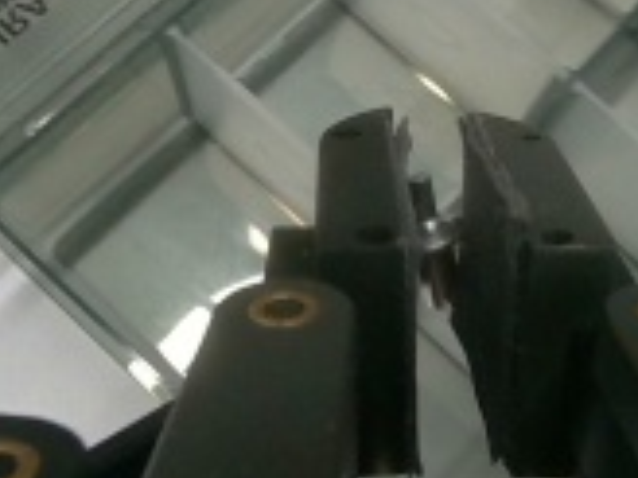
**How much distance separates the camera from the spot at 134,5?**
~19.0 centimeters

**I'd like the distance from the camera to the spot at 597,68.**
~21.4 centimeters

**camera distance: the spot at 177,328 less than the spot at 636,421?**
Nope

